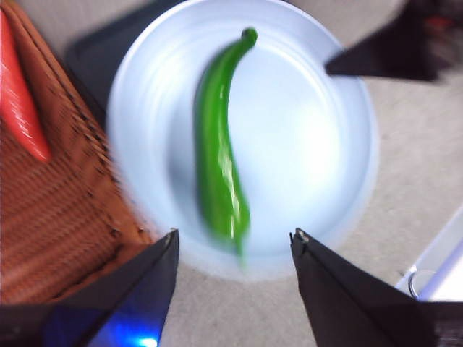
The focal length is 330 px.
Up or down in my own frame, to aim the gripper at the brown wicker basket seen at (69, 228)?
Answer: Down
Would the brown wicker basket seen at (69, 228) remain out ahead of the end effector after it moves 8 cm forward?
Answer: Yes
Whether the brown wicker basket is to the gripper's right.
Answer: No
